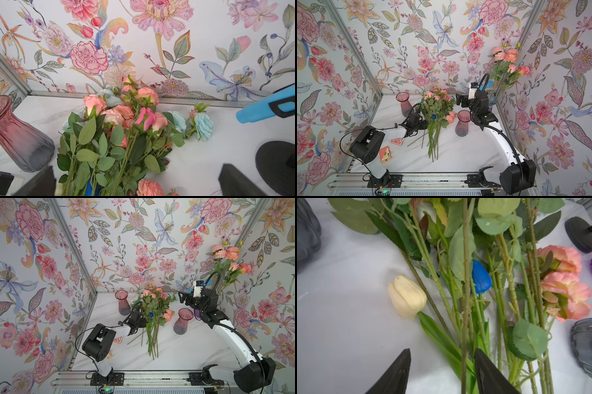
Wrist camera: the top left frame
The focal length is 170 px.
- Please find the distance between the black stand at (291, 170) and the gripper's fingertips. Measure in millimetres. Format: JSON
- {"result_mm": 414}
